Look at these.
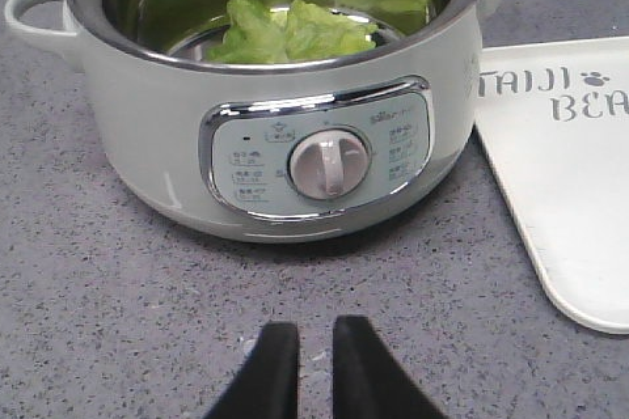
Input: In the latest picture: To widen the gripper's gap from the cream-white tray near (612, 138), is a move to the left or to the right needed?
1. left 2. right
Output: 1.
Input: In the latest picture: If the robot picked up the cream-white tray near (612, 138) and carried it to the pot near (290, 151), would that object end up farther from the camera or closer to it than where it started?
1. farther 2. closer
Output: 2.
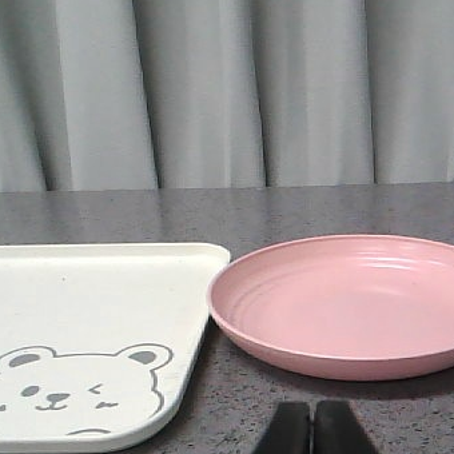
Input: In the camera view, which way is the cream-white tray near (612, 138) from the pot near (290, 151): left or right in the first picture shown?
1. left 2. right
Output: 2.
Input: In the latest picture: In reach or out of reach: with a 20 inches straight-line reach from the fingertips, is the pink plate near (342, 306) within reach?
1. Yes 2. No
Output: 1.
